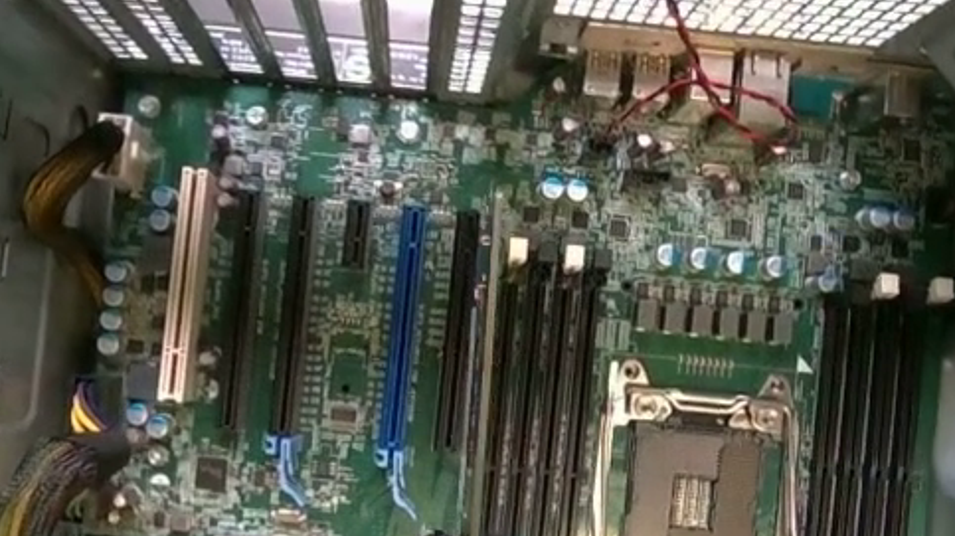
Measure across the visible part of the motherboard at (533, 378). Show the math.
Real span ~ 31.7 cm
Endpoints: (92, 384), (936, 373)
Span in the image = sqrt((936 - 92)**2 + (384 - 373)**2) = 844 px
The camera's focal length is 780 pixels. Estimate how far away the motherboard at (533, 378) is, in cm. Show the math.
Depth = focal length * real span / span in the image = 780 * 31.7 / 844 = 29.3 cm
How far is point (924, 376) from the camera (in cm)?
29.6
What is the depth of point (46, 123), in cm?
25.6
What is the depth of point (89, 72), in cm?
28.2
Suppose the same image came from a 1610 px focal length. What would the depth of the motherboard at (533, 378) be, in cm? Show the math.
Depth = focal length * real span / span in the image = 1610 * 31.7 / 844 = 60.5 cm
